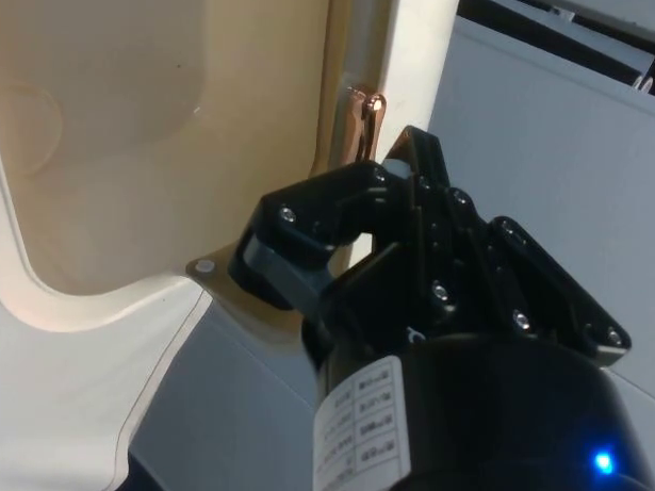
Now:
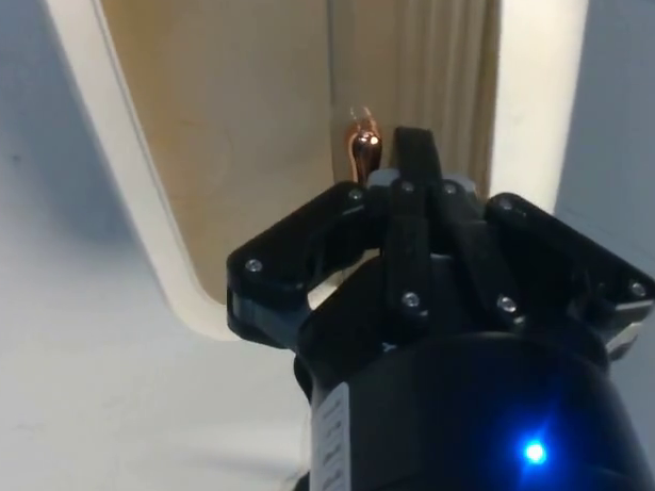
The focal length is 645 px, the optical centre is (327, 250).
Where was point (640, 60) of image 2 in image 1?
[450, 90]
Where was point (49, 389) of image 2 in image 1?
out of view
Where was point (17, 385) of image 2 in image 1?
out of view
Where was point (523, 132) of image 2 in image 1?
[399, 117]
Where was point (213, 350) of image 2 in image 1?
[28, 352]
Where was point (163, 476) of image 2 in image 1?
out of view
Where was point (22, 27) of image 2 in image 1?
out of view
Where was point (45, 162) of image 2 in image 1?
out of view
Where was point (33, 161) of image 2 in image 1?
out of view
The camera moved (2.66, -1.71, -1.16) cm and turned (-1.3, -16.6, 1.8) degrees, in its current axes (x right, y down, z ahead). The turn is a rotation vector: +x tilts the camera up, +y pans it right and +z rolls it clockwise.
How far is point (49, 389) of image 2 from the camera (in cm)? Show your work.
Match in image 1: out of view, so can't triangulate
Depth ≈ 52.9 cm
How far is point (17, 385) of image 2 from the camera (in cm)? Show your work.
Match in image 1: out of view, so can't triangulate
Depth ≈ 51.0 cm
